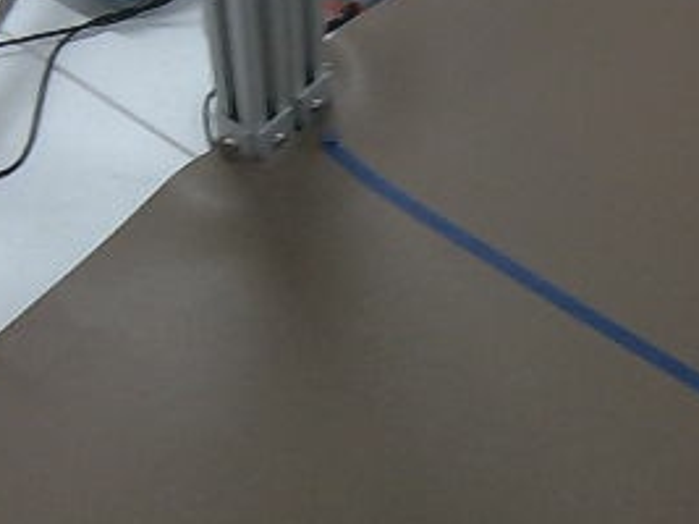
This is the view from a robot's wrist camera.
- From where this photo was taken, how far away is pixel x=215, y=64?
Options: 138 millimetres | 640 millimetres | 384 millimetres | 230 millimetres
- 640 millimetres
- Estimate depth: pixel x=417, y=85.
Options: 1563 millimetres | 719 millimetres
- 719 millimetres
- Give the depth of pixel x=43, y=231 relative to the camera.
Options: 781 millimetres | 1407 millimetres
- 781 millimetres
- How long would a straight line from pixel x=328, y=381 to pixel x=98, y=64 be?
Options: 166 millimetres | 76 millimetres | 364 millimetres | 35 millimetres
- 364 millimetres
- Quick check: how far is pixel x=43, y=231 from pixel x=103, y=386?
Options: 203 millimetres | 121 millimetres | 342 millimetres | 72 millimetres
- 203 millimetres
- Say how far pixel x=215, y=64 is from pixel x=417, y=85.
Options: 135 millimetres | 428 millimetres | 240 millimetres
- 135 millimetres
